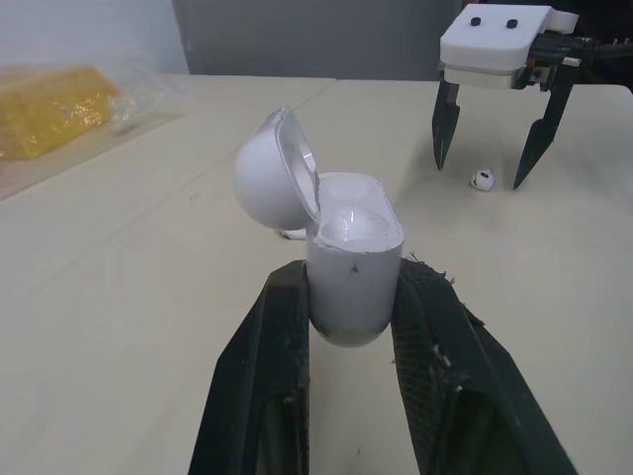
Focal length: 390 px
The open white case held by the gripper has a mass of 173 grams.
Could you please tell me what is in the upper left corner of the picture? Something yellow in clear plastic
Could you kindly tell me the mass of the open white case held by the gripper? The open white case has a mass of 173 grams.
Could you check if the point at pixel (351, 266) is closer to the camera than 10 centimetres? Yes.
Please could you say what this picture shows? The picture shows a gripper holding an open white case over a pale table, with a second gripper near a small white object in the background.
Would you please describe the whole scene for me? Dark gripper fingers in the foreground hold a small white case with its rounded lid open above a pale tabletop. At the upper right, another gripper with a white body and dark pointed fingers is positioned around a small white object on the table. A yellow item in clear plastic lies at the upper left, and a grey surface is visible behind the table.
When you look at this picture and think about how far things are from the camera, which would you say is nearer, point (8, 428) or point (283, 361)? point (283, 361)
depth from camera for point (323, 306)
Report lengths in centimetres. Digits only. 8.4
